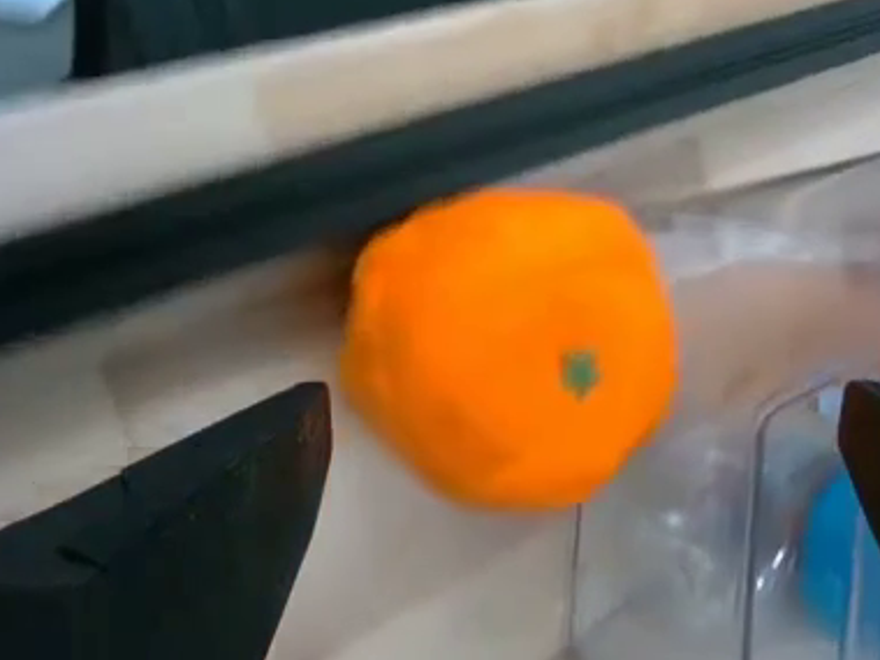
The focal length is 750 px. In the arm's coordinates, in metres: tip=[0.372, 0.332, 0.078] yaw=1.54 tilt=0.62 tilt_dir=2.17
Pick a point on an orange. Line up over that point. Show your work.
Orange: at (512, 343)
Spot straight below the gripper: (489, 382)
Offset right in the picture ~ 0.004 m
Offset up in the picture ~ 0.007 m
Picture right, in the arm's axes = (cos(yaw), sin(yaw)) = (cos(1.54), sin(1.54)) = (0.031, 1.000)
Picture up, in the arm's axes = (-sin(yaw), cos(yaw)) = (-1.000, 0.031)
Move = offset right * picture right + offset up * picture up = 0.004 * (0.031, 1.000) + 0.007 * (-1.000, 0.031) = (-0.007, 0.004) m
Goal = tip + move = (0.372, 0.332) + (-0.007, 0.004) = (0.365, 0.336) m
Length of the move = sqrt((-0.007)**2 + 0.004**2) = 0.008 m
Lined up to begin with (within 0.02 m)? 0.008 < 0.02, so yes
